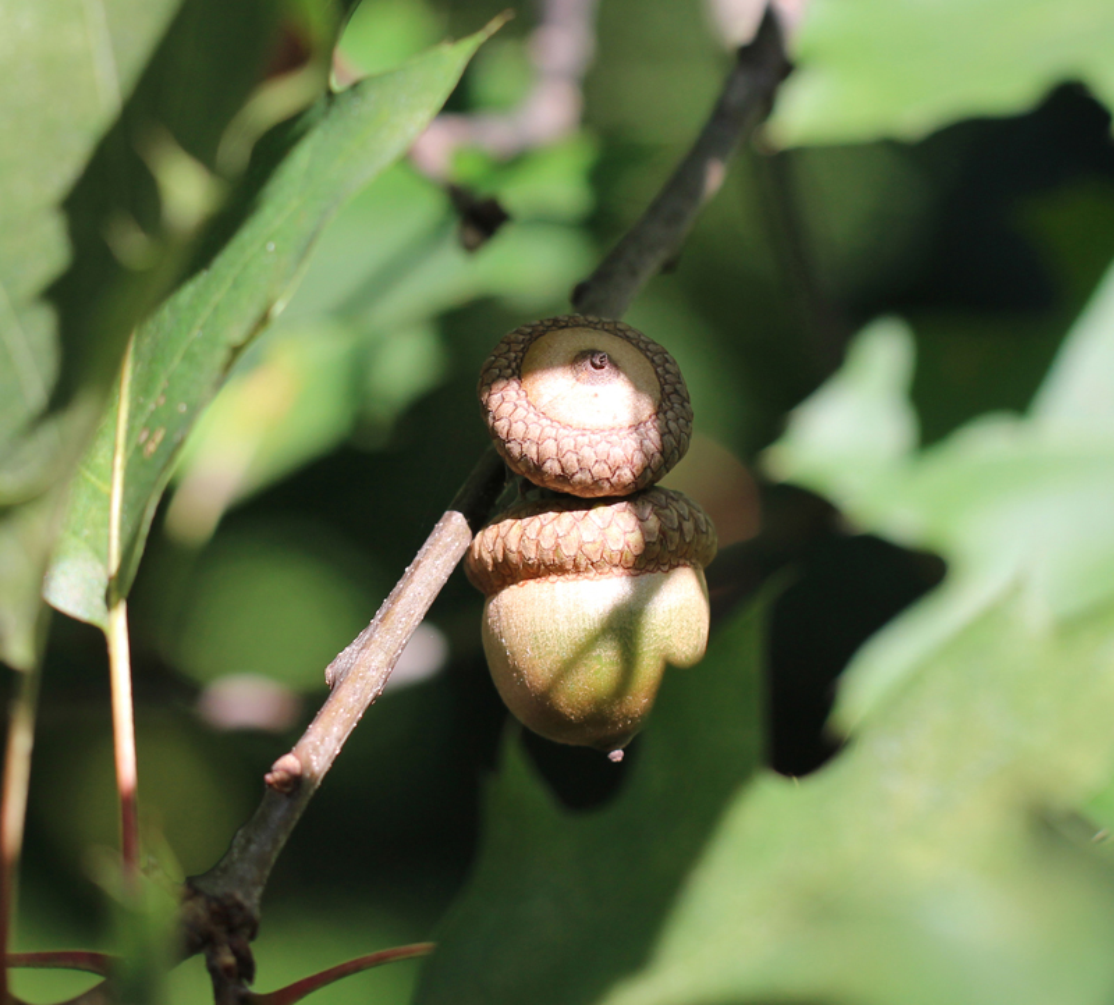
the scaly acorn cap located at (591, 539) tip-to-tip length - 20 millimeters
